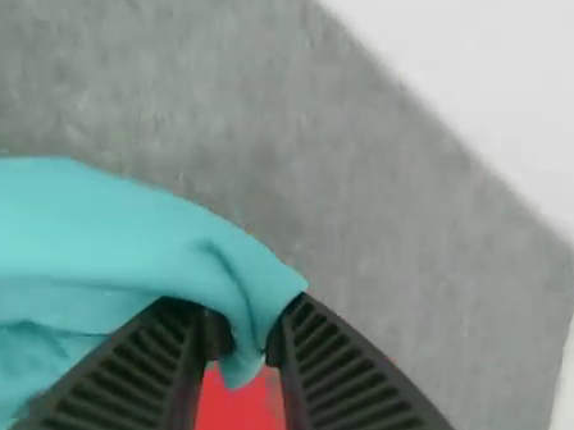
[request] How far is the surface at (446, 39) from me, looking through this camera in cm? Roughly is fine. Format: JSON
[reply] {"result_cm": 44}
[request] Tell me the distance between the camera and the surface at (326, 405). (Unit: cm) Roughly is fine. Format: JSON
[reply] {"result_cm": 9}
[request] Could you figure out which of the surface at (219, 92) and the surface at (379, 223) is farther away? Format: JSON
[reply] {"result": "surface at (379, 223)"}
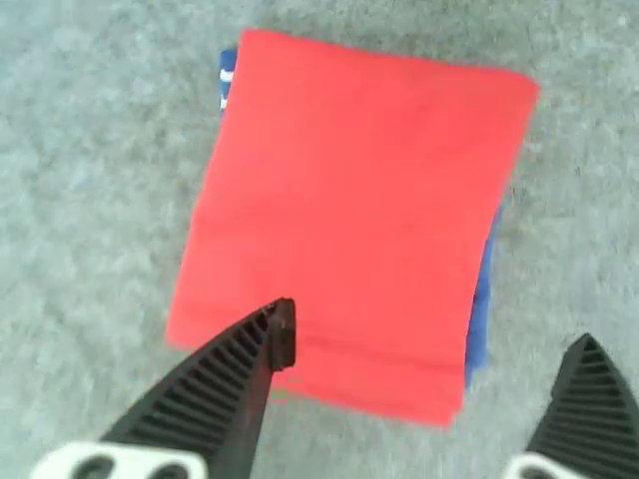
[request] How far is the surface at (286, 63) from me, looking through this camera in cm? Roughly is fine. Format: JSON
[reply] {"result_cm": 21}
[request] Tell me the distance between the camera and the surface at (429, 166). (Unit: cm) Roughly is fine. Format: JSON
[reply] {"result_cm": 20}
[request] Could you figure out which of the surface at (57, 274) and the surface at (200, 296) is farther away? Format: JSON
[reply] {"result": "surface at (57, 274)"}
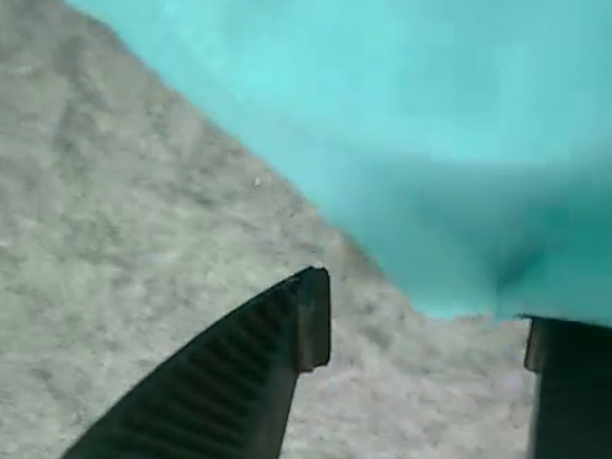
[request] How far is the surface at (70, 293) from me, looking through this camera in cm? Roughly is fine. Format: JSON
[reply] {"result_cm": 16}
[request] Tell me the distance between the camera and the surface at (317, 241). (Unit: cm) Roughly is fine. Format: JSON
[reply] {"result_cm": 13}
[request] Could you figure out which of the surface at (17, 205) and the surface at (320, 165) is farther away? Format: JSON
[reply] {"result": "surface at (17, 205)"}
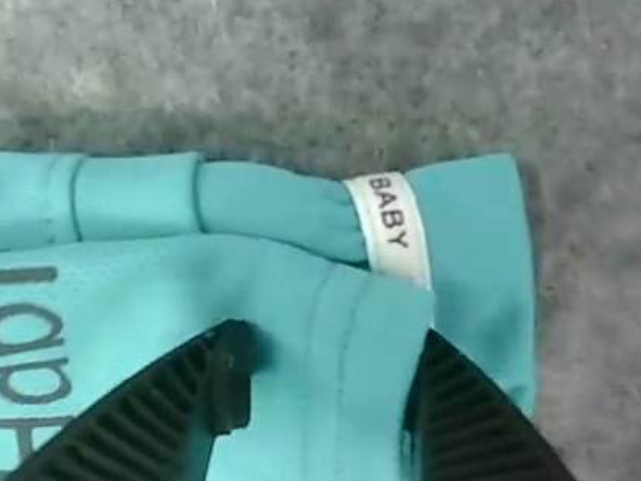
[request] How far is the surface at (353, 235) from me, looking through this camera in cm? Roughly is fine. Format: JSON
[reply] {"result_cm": 13}
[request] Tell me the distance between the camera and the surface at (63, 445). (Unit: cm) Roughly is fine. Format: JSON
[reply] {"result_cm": 9}
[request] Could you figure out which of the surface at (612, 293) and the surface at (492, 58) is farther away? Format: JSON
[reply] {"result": "surface at (612, 293)"}
